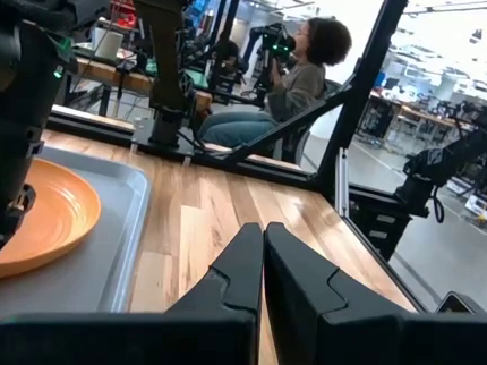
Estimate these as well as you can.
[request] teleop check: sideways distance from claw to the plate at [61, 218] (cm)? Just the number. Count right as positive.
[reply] -21.4
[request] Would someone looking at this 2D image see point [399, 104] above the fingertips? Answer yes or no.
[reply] yes
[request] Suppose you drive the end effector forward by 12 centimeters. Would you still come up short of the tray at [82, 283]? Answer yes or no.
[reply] yes
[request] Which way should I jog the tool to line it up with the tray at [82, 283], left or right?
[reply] left
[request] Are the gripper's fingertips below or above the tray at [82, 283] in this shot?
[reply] above
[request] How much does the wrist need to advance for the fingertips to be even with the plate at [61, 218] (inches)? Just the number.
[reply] 11.2
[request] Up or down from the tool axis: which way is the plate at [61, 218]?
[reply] down
